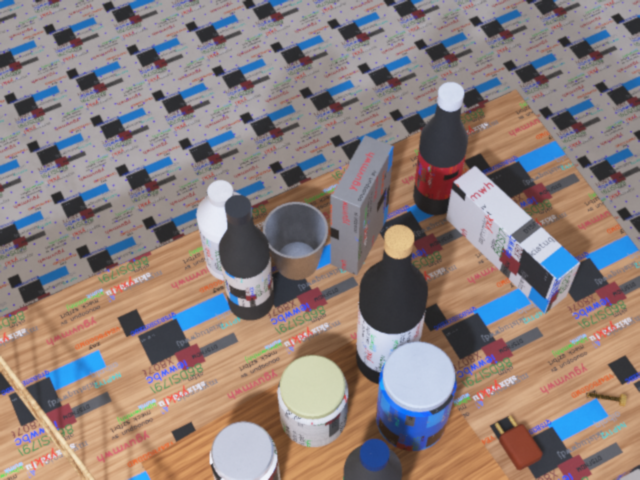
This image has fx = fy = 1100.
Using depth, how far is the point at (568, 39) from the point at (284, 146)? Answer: 77 centimetres.
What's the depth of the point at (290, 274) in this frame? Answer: 141 centimetres.
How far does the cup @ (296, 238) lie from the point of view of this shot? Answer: 145 centimetres.
